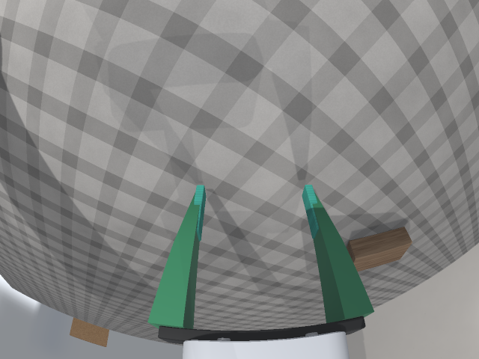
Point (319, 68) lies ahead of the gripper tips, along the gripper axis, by 11 mm.
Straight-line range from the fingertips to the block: 157 mm.
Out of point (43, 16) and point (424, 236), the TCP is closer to point (43, 16).
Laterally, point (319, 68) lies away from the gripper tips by 31 mm right.
